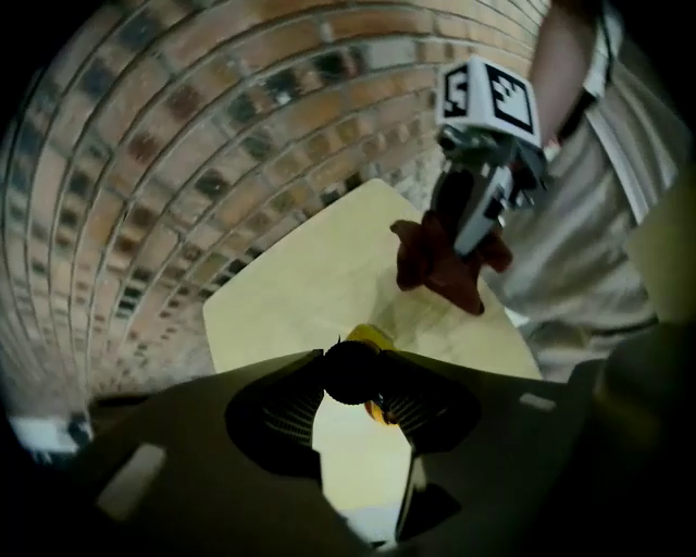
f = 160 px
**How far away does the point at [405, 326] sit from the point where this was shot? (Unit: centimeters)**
26.5

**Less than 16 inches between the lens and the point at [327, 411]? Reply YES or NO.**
YES

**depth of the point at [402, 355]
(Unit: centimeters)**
8.6

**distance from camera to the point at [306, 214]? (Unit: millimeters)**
373

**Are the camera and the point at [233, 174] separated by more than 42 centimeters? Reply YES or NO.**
NO

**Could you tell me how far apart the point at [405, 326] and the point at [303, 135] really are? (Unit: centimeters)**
37.0

